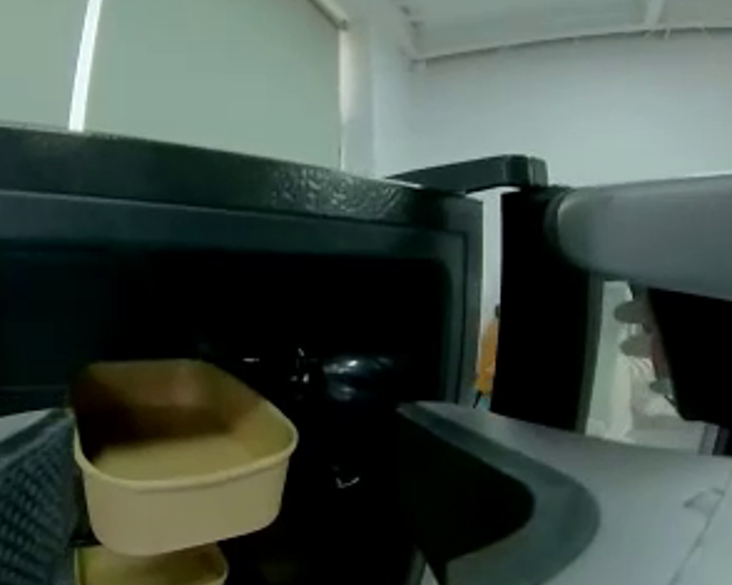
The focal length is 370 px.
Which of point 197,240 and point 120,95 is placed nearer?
point 197,240

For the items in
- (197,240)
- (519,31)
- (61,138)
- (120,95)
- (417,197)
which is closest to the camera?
(61,138)

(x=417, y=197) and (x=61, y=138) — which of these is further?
(x=417, y=197)

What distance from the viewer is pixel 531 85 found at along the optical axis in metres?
2.964

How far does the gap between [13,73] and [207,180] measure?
41.96 inches

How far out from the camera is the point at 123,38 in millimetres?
844

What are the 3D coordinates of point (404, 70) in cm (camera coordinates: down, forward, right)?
(-182.3, 293.4, 42.0)

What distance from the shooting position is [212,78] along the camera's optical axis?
124.9 centimetres

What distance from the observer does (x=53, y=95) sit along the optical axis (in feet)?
2.236

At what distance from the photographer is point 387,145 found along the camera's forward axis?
2.559 metres

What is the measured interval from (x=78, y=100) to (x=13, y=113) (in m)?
0.205

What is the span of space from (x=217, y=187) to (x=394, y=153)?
2790 mm

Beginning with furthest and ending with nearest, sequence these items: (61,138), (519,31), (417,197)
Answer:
(519,31) > (417,197) > (61,138)

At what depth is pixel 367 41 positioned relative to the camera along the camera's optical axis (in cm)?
225.0

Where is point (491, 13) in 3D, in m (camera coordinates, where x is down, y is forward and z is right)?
(-2.100, 2.598, 1.143)

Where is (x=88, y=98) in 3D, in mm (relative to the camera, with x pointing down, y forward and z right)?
(-562, 783, -771)

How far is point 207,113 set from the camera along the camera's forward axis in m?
1.255

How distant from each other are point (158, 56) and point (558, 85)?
10.363 feet

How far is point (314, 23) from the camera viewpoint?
194.7 cm

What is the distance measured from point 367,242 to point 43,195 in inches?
4.71

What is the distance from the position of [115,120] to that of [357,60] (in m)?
1.885

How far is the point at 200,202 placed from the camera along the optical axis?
10.5 cm
